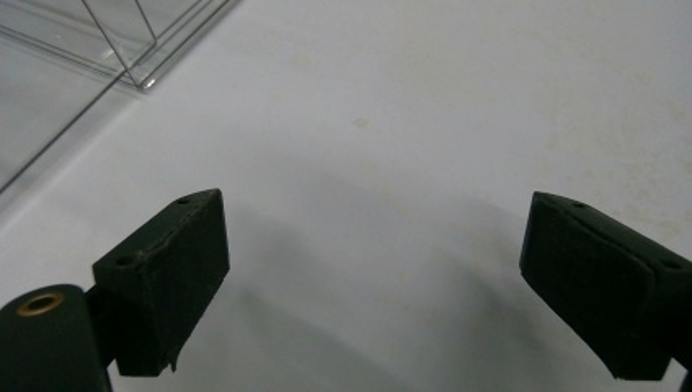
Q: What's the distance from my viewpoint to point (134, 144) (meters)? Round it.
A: Somewhere near 0.13 meters.
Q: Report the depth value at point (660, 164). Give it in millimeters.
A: It's roughly 138 millimeters from the lens.
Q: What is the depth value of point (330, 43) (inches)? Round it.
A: The depth is 7 inches.
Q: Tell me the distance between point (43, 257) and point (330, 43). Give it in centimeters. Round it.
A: Roughly 14 centimeters in a straight line.
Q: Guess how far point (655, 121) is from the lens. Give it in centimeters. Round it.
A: That's 15 centimeters.
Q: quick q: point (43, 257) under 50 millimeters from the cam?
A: no
